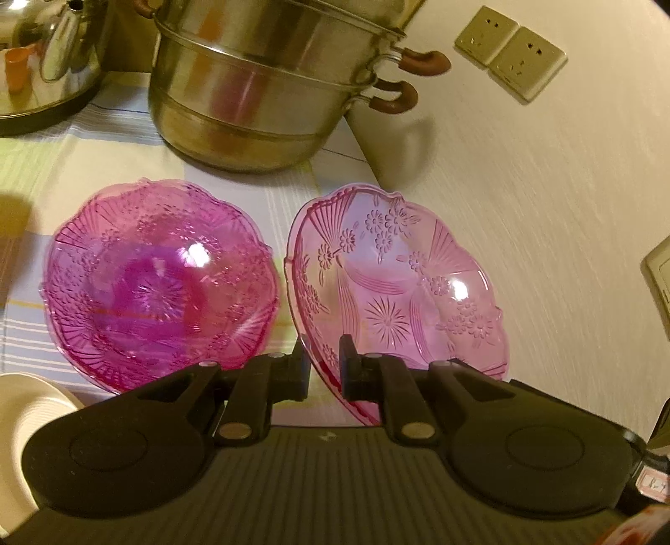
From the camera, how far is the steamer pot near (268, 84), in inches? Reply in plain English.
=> Seen from the camera, the steamer pot near (268, 84) lies at a depth of 9.9 inches.
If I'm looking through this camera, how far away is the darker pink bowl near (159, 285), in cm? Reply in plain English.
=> The camera sees the darker pink bowl near (159, 285) at a depth of 23.2 centimeters.
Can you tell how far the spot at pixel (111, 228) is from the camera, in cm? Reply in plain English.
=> The distance between the lens and the spot at pixel (111, 228) is 21.4 centimeters.
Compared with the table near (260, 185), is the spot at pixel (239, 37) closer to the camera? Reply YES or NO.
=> YES
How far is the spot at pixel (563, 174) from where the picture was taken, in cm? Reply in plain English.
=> The z-distance from the camera to the spot at pixel (563, 174) is 24.6 centimeters.
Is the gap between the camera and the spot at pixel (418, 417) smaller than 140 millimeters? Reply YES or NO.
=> YES
